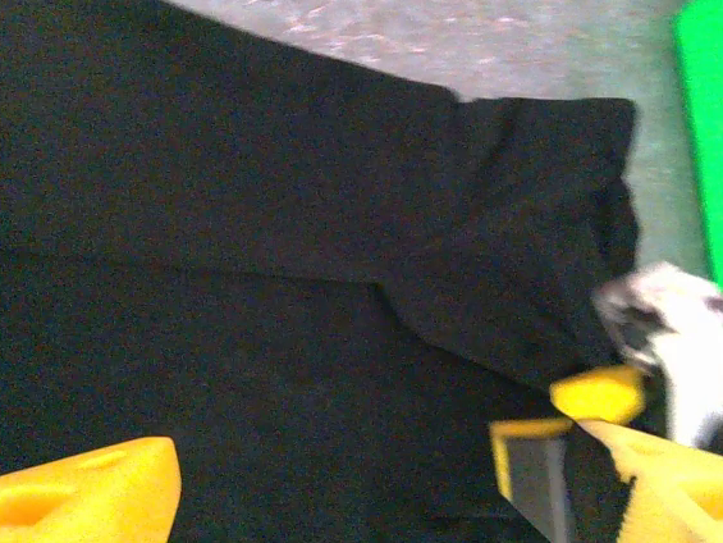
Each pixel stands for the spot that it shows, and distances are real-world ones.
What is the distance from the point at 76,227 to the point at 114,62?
8.4 centimetres

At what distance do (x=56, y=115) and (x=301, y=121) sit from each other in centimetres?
11.9

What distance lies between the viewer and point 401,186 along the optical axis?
0.30 metres

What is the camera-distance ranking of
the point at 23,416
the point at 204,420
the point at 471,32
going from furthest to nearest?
1. the point at 471,32
2. the point at 204,420
3. the point at 23,416

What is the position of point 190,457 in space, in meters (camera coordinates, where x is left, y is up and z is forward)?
(0.084, -0.091, 0.246)

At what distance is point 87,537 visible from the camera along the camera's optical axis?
6.5 cm

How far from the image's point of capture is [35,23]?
22.9 cm

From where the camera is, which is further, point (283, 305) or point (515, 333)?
point (515, 333)

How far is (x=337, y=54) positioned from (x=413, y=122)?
6.3cm

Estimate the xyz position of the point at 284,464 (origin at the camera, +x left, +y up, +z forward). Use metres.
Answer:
(0.041, -0.102, 0.268)

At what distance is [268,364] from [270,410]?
2.4 centimetres

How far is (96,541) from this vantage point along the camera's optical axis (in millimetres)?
67

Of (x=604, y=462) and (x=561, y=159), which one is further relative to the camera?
(x=561, y=159)

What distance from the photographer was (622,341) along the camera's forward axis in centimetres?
23.1

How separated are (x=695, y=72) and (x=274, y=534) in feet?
1.76

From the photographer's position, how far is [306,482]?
0.27 m

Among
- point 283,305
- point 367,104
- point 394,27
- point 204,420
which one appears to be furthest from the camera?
point 394,27

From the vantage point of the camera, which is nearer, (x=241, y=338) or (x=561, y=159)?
(x=241, y=338)

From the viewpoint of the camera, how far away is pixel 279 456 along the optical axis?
0.27 metres

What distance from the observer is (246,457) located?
25.9cm

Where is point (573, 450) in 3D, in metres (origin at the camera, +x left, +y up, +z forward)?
(-0.038, -0.032, 0.090)

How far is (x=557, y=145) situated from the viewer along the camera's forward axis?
366 millimetres

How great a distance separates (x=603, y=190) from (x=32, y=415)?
0.41 metres
